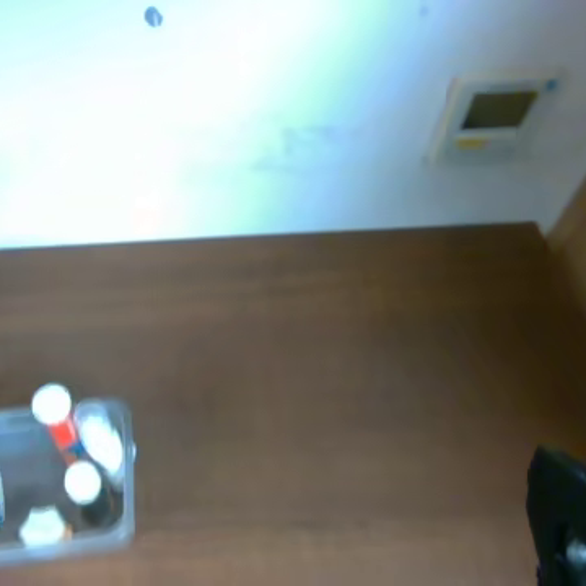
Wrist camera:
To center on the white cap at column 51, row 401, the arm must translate left.
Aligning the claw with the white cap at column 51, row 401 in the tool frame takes 17.1 centimeters to the left and 22.5 centimeters down.
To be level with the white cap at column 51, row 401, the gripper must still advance 33.0 centimeters.
